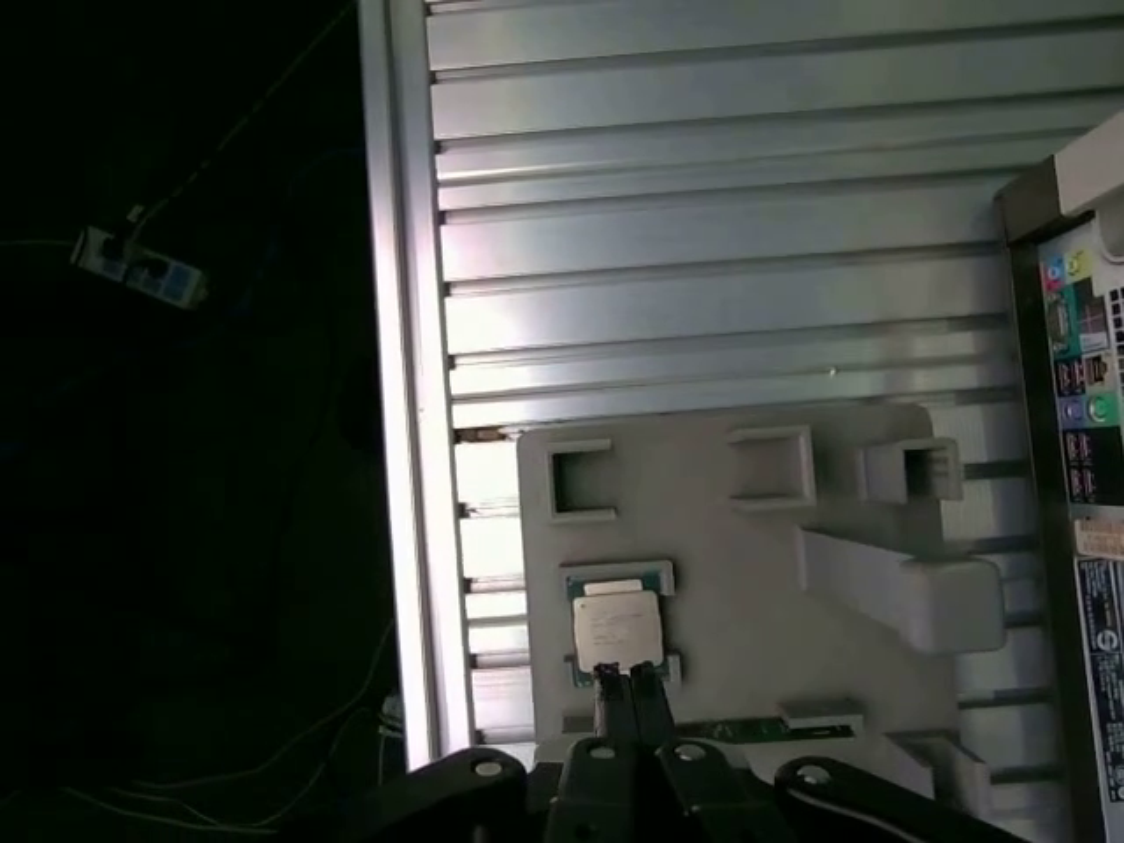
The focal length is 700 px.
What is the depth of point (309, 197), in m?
1.20
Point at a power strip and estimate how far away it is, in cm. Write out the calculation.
Position in the image: (146, 271)
Opposite edges: (77, 244), (205, 294)
Span in the image = √((205 - 77)² + (294 - 244)²) = 137 px
Physical span ≈ 24.6 cm
Depth = focal length · physical span / span in the image = 700 · 24.6 / 137 = 125.7 cm
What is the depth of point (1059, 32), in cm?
37.1
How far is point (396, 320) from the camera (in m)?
0.37
